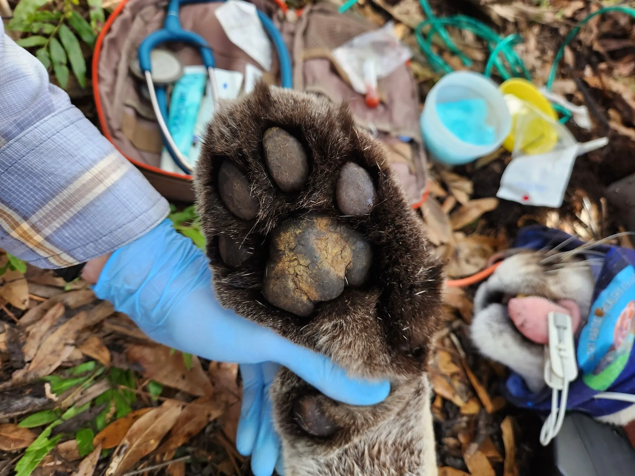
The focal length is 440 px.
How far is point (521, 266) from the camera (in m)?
0.37
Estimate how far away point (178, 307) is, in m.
0.27
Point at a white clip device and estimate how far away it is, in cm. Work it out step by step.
Pixel: (558, 372)
Endpoints: (545, 445), (562, 313)
Span in the image = √((562 − 545)² + (445 − 313)²) = 133 px
Physical span ≈ 9.5 cm
Distance = focal length × physical span ÷ span in the image = 440 × 9.5 ÷ 133 = 31.4 cm
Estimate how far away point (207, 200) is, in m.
0.22
